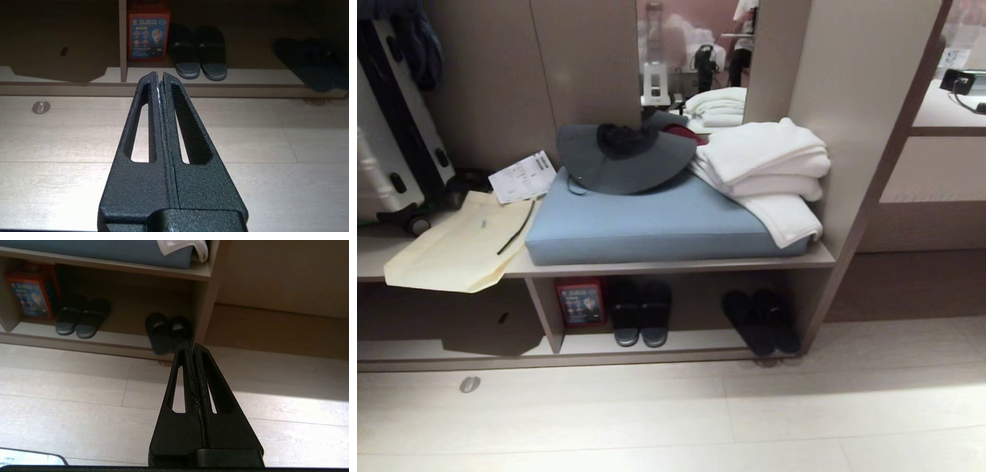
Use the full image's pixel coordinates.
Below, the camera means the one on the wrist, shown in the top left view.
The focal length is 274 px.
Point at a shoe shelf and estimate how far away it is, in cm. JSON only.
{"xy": [122, 39], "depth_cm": 78.2}
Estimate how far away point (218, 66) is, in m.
0.94
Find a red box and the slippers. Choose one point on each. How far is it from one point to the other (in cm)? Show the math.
Red box: at (148, 29), depth ~ 88.7 cm
Slippers: at (314, 64), depth ~ 94.8 cm
Gap across the image ~ 59.4 cm
Depth gap = 94.8 - 88.7 = 6.1 cm
Straight-line distance = sqrt(gap across the image**2 + depth gap**2) = sqrt(59.4**2 + 6.1**2) = 59.7 cm
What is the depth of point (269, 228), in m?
0.68
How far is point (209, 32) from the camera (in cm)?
104.4
